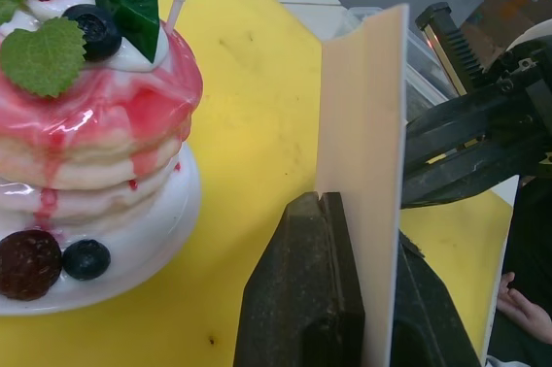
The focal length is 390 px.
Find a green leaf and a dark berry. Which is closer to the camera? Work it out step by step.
Green leaf: pixel (41, 60), depth ≈ 8.9 cm
Dark berry: pixel (86, 259), depth ≈ 12.3 cm
Comparison: 8.9 < 12.3
Closer: green leaf
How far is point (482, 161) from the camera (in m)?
0.124
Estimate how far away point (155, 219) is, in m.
0.151
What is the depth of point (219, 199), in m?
0.189
